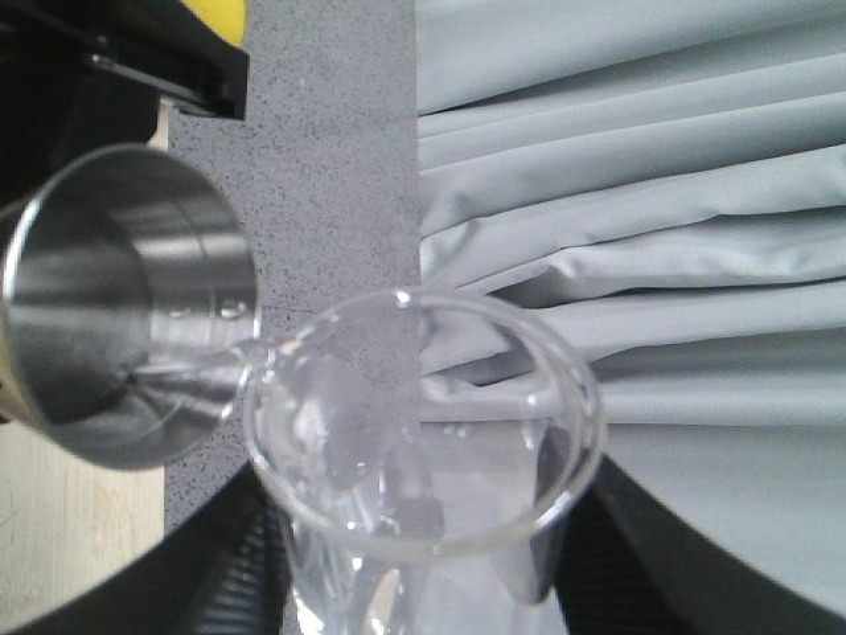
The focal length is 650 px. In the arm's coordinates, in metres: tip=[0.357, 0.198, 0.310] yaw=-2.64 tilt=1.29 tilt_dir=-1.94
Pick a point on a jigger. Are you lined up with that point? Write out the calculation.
Jigger: at (130, 271)
Going straight down, the gripper lands at: (376, 482)
Error right in the image ≈ -0.033 m
Error up in the image ≈ 0.036 m
Image right, in the arm's axes = (cos(yaw), sin(yaw)) = (cos(-2.64), sin(-2.64)) = (-0.877, -0.481)
Image up, in the arm's axes = (-sin(yaw), cos(yaw)) = (0.481, -0.877)
Move = error right × image right + error up × image up = -0.033 × (-0.877, -0.481) + 0.036 × (0.481, -0.877) = (0.046, -0.016) m
Target = tip + move = (0.357, 0.198) + (0.046, -0.016) = (0.403, 0.182) m
Length of the move = √(0.046² + (-0.016)²) = 0.049 m
Lined up (within 0.02 m)? 0.049 ≥ 0.02, so no
